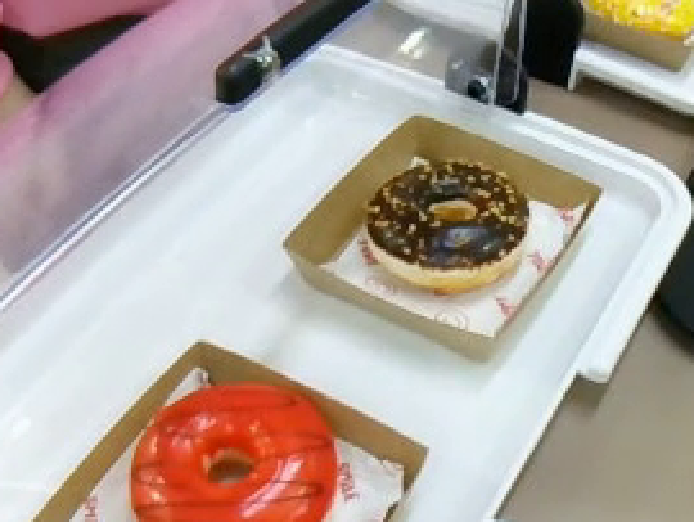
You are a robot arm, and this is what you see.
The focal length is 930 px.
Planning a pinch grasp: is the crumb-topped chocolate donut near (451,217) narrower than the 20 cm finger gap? Yep
